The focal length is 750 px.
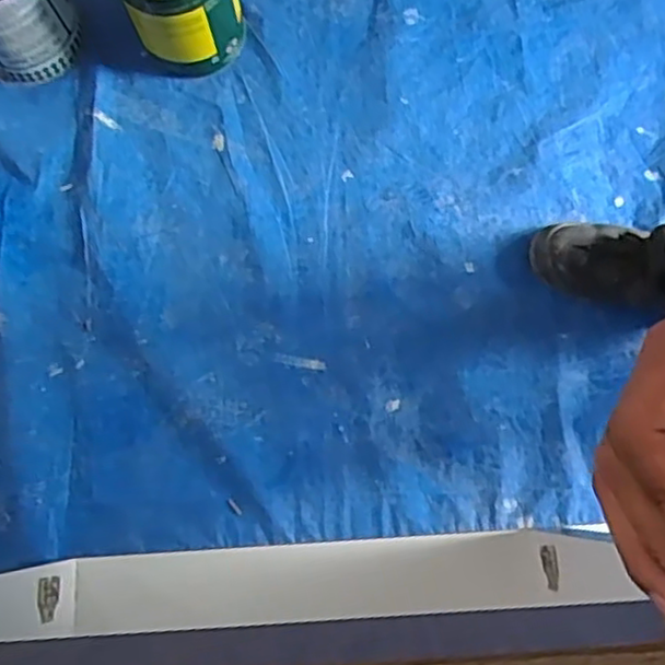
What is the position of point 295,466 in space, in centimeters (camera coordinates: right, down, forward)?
(-4.9, 17.9, 101.9)

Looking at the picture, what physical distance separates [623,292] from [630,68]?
0.371 metres

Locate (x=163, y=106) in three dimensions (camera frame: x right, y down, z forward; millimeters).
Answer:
(-256, -343, 1129)

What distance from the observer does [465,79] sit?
113.2 centimetres

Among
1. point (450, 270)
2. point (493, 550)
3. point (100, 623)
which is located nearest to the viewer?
point (100, 623)

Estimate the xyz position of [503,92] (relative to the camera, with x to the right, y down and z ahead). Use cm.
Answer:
(26.0, -36.4, 112.7)

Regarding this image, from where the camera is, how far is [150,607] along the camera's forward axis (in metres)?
0.870

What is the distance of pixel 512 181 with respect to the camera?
1091 millimetres

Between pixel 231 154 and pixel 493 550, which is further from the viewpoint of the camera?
pixel 231 154

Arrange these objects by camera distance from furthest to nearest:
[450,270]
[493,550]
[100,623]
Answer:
[450,270], [493,550], [100,623]

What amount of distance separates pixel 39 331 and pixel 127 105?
368 mm

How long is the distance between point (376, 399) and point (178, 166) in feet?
1.473

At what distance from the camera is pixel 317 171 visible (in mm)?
1104

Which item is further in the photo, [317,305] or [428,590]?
[317,305]

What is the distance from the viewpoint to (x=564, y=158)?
109.9 centimetres

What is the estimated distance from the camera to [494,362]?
3.363 feet

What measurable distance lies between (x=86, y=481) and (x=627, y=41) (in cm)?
102.1

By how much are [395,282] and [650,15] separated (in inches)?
22.98

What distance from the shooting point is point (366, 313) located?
3.467 ft

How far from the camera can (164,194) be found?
3.609ft

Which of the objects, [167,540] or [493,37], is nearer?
[167,540]

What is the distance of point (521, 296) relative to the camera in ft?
3.422

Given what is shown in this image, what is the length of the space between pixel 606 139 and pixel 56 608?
96.9cm
